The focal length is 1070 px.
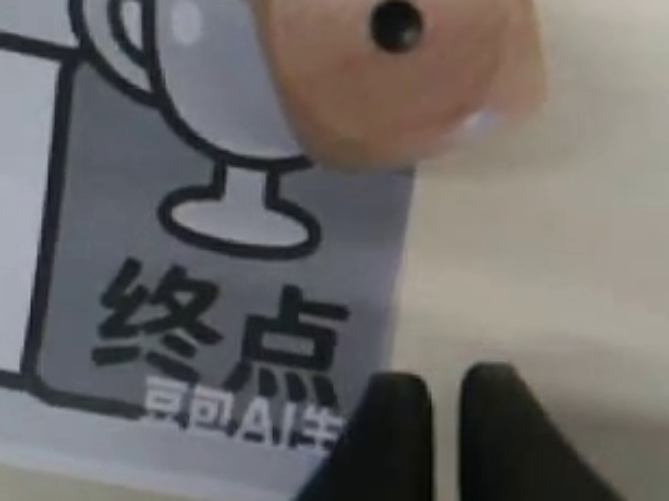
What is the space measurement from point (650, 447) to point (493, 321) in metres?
0.028

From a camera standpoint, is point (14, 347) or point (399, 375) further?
point (14, 347)

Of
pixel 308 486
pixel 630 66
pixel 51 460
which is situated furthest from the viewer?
pixel 51 460

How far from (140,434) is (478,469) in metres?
0.073

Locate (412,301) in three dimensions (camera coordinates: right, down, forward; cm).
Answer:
(1.1, 0.7, 14.7)

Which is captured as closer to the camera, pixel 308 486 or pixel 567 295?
pixel 308 486

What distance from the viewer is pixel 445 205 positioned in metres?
0.143

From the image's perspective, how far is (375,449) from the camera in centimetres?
9.6

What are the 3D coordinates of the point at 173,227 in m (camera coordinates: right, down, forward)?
(-0.022, -0.003, 0.148)

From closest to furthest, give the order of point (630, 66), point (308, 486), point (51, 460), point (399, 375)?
1. point (308, 486)
2. point (399, 375)
3. point (630, 66)
4. point (51, 460)

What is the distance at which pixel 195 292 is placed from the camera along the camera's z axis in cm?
15.0

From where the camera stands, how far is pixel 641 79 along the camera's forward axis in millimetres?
137

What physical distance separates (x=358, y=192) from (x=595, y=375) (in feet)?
0.135

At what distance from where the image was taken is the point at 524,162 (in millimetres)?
141

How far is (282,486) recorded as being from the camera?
155 mm

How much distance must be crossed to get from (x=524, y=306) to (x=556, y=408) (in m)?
0.015

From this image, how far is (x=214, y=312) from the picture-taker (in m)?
0.150

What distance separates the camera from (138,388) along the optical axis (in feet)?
0.505

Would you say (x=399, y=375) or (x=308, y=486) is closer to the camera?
(x=308, y=486)

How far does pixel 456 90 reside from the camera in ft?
0.362

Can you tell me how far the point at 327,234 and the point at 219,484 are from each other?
40 millimetres

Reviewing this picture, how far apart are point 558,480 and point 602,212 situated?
0.197 feet

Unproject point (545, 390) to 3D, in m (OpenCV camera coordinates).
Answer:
(0.029, 0.019, 0.148)
